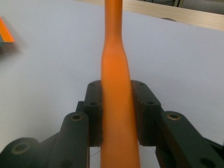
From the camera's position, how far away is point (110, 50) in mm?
138

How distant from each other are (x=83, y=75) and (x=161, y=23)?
20.1 cm

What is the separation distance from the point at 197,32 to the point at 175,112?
0.284m

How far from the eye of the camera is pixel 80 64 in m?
0.260

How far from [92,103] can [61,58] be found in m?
0.214

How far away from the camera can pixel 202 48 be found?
0.272 m

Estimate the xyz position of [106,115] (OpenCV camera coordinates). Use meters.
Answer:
(-0.004, 0.018, 0.088)

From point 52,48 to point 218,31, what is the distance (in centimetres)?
31.7

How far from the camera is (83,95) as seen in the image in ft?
0.723

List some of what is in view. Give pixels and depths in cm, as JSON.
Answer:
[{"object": "orange handle", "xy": [116, 92], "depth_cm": 9.6}]

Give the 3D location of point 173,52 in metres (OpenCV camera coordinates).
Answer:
(0.105, -0.055, 0.269)

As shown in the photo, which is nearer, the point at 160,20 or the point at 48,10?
the point at 160,20

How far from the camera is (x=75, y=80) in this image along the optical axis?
238 millimetres

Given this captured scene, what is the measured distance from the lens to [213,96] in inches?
8.48

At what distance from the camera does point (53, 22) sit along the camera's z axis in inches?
13.52

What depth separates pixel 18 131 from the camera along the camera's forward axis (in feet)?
0.619

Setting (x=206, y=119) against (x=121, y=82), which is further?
(x=206, y=119)

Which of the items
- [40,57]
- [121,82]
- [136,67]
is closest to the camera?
[121,82]
